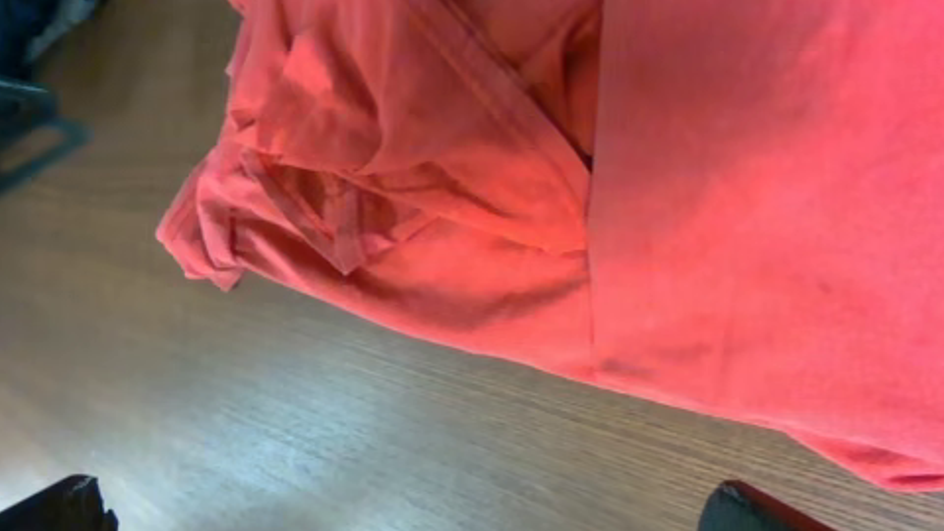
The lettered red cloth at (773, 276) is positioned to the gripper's right.
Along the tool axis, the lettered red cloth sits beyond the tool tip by 12 centimetres.
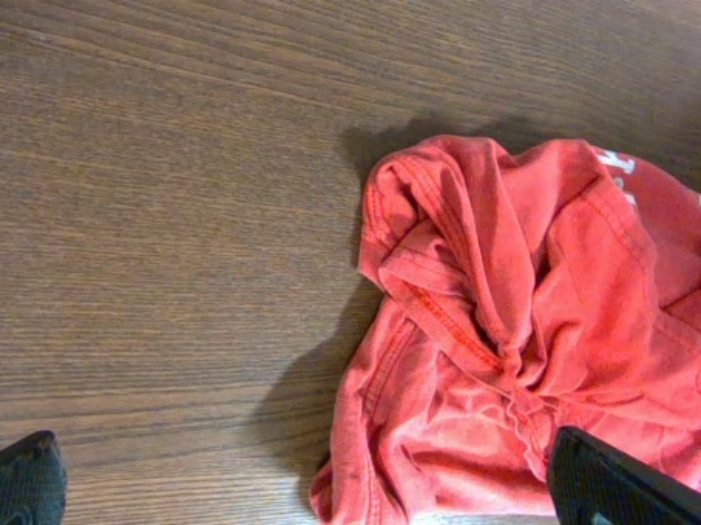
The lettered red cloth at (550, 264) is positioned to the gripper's right.
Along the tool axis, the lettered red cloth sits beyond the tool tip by 16 centimetres.
